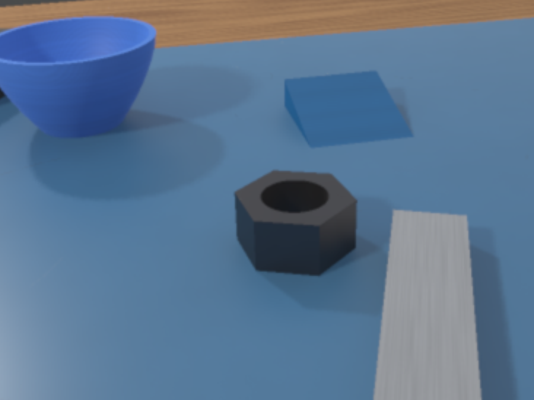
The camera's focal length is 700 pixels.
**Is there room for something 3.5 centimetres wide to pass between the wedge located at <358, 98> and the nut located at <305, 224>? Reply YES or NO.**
YES

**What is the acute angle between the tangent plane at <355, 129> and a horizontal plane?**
15°

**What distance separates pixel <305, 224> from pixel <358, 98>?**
14.8 centimetres

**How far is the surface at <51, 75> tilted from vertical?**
12°

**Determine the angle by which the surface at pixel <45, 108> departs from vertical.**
28°

